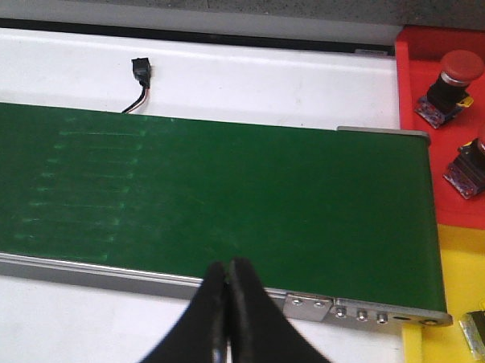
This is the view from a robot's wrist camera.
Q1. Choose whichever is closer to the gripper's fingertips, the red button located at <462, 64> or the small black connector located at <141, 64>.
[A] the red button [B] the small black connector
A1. [A]

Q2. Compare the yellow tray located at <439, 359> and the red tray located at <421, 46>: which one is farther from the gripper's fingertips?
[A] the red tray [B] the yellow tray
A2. [A]

